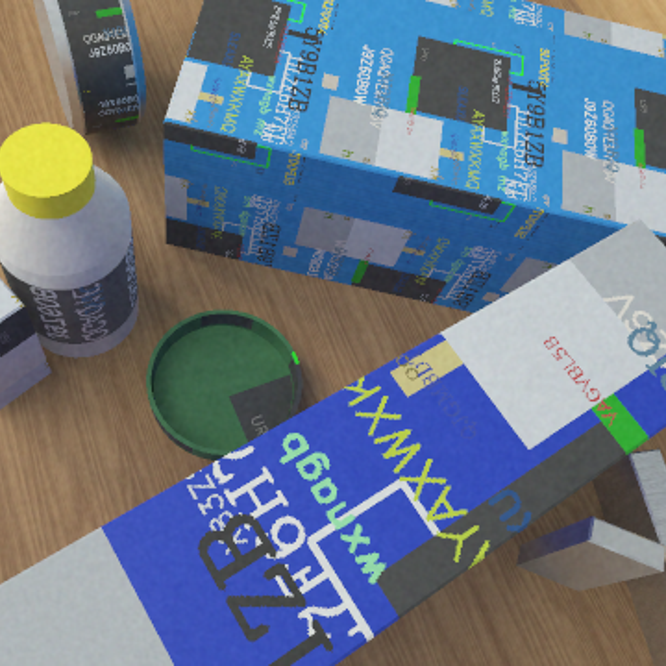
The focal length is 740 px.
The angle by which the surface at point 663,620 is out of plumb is 0 degrees.
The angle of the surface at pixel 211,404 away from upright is 90 degrees.
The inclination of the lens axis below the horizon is 62 degrees.
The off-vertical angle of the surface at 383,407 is 90 degrees.
